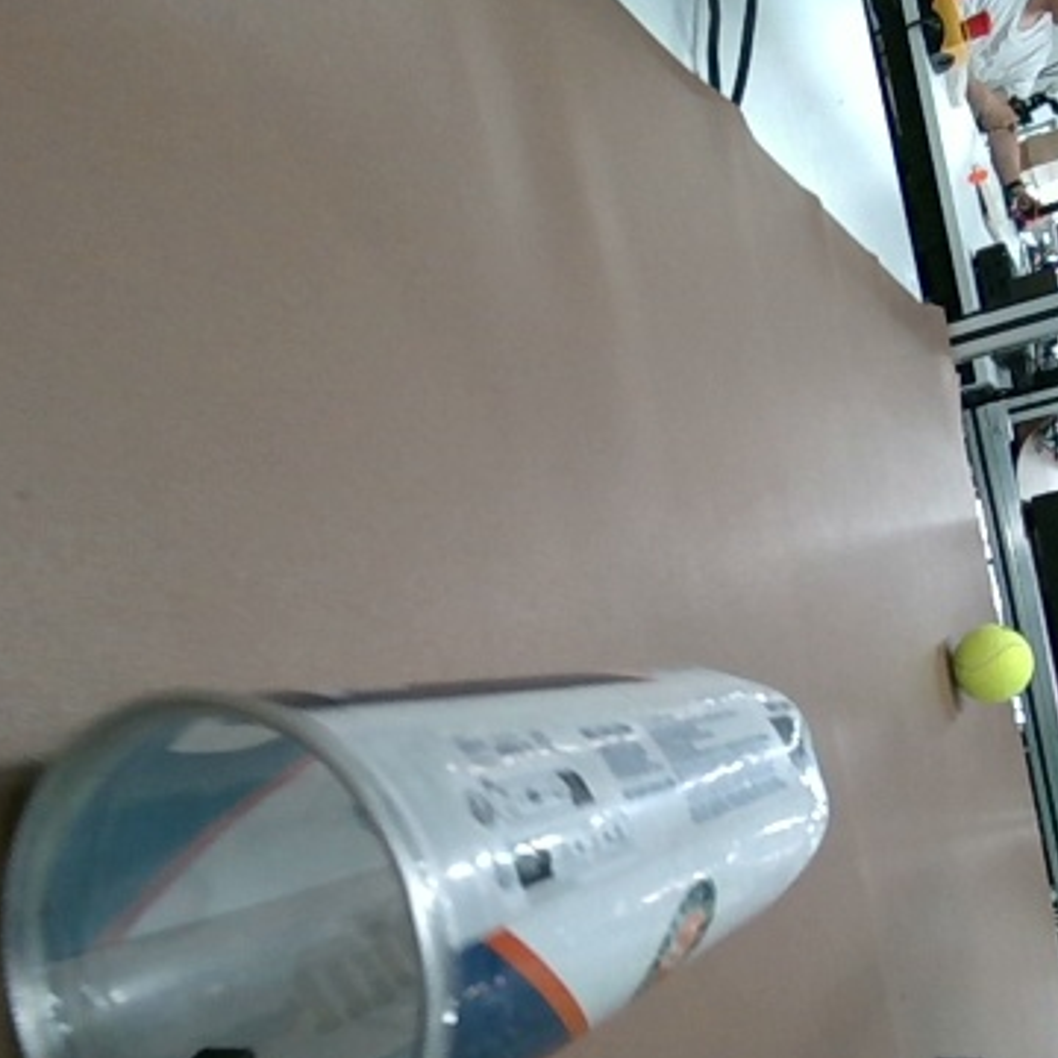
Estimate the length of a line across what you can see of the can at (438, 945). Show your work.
Real size: about 13.0 cm
Edge pixels: (7, 965), (726, 932)
Apparent size = sqrt((726 - 7)^2 + (965 - 932)^2) = 720 px
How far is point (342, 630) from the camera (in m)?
0.252
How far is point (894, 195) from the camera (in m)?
1.203
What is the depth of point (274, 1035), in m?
0.185
